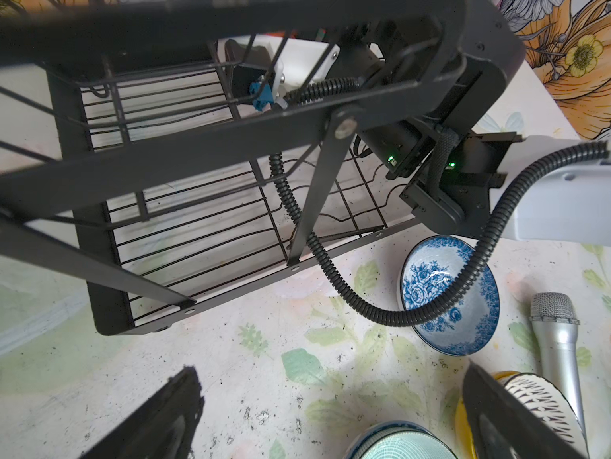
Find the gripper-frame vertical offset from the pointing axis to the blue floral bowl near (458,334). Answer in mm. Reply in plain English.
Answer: It's 147 mm down in the gripper's frame.
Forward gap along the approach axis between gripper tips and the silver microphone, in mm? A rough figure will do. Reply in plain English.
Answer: 185 mm ahead.
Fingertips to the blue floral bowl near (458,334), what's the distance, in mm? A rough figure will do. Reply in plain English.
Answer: approx 261 mm
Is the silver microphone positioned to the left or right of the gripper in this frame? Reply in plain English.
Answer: Going by the photo, right.
